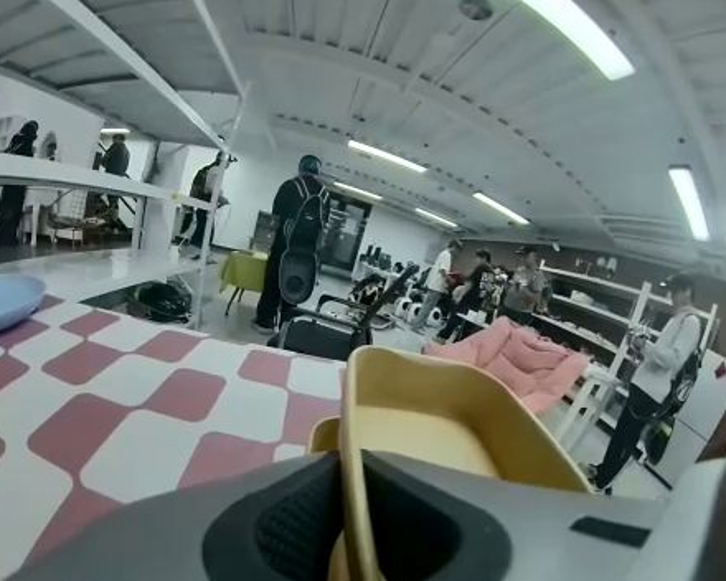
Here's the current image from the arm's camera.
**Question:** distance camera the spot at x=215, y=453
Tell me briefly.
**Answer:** The spot at x=215, y=453 sits 15.3 centimeters from the camera.

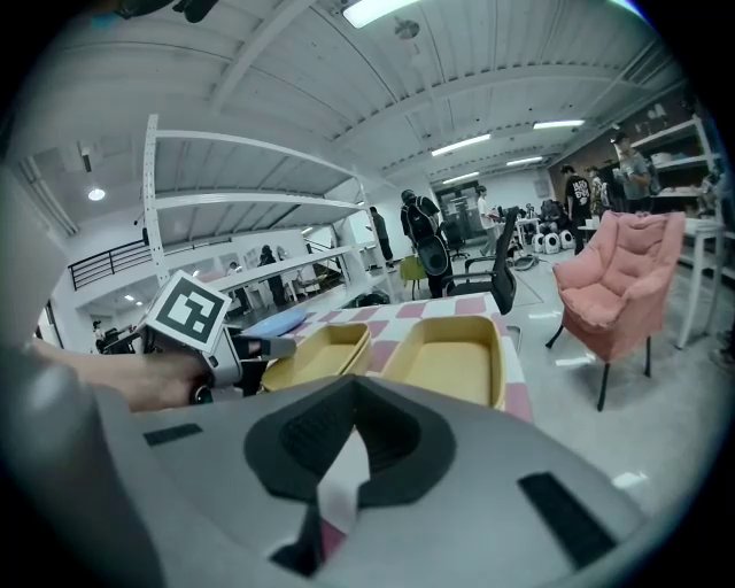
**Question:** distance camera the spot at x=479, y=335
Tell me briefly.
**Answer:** The spot at x=479, y=335 sits 21.1 centimeters from the camera.

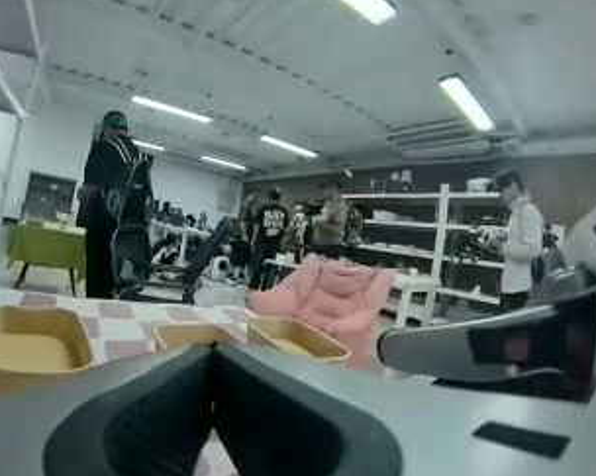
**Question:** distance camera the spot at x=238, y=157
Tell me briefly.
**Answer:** The spot at x=238, y=157 sits 547.0 centimeters from the camera.

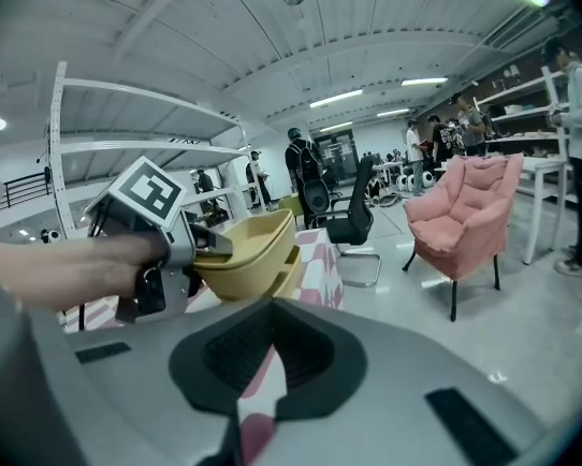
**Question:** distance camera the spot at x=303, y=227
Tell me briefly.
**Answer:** The spot at x=303, y=227 sits 301.0 centimeters from the camera.

